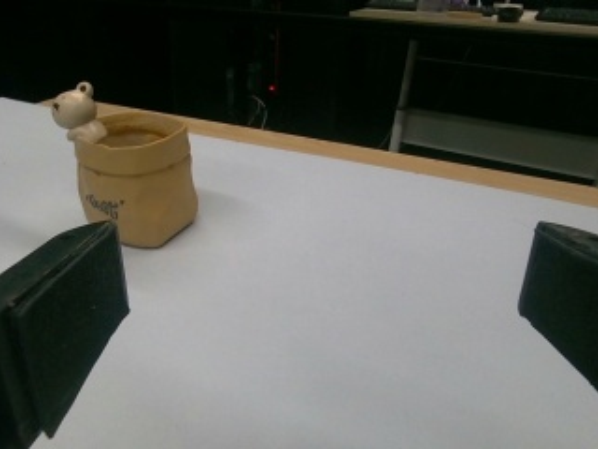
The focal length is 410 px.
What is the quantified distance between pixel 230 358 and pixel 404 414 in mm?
88

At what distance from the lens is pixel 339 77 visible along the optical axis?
1.652 meters

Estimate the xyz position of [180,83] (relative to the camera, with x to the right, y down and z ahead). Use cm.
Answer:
(-42.6, -50.6, 144.1)

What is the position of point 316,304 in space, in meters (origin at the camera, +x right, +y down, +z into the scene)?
(0.010, 0.048, 0.244)

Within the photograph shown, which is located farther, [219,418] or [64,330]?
[219,418]

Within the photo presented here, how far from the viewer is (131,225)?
0.270 m

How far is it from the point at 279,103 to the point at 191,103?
624 mm

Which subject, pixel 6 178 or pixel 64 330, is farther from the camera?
pixel 6 178

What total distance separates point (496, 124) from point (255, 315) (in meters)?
1.546

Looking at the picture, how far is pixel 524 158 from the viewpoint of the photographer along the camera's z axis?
4.998 ft

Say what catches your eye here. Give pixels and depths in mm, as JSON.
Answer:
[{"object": "tan cup", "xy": [135, 176], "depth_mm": 253}]

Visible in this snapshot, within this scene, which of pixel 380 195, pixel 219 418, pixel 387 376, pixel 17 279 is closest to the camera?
pixel 17 279

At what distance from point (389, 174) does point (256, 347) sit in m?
0.238

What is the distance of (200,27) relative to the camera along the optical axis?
139.7cm

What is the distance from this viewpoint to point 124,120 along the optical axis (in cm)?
29.4

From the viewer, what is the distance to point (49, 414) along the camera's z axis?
2.40 inches

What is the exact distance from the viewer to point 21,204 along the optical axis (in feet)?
1.096

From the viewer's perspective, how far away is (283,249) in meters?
0.291
